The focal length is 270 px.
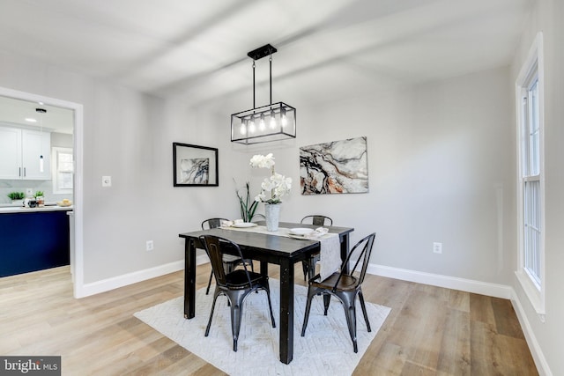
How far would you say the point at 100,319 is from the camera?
7.71 feet

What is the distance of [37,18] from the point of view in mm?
1894

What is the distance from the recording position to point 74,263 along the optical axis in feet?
9.53

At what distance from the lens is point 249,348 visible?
1898mm

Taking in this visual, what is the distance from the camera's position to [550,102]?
57.7 inches

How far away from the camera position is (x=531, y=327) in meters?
1.86

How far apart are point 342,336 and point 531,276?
4.87 feet

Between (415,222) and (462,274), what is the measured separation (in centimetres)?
70

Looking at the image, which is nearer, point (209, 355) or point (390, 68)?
point (209, 355)

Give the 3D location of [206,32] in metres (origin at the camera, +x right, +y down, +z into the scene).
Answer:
(-0.58, -1.20, 2.07)

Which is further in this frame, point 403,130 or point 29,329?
point 403,130

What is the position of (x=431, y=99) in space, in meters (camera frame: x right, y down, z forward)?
(1.70, -1.01, 3.07)

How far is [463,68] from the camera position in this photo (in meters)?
2.72

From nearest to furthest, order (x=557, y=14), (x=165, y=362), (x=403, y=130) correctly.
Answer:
(x=557, y=14)
(x=165, y=362)
(x=403, y=130)

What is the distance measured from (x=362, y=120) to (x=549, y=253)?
2.45 m

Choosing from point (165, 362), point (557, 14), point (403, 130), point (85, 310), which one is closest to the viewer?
point (557, 14)

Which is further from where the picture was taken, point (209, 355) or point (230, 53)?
point (230, 53)

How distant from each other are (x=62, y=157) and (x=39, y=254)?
249 centimetres

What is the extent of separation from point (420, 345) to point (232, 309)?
53.8 inches

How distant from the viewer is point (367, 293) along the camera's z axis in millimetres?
2863

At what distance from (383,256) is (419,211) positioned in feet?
2.36

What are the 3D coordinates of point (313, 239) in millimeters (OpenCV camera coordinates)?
(249, 408, 2150)

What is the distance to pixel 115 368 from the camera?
5.55 ft
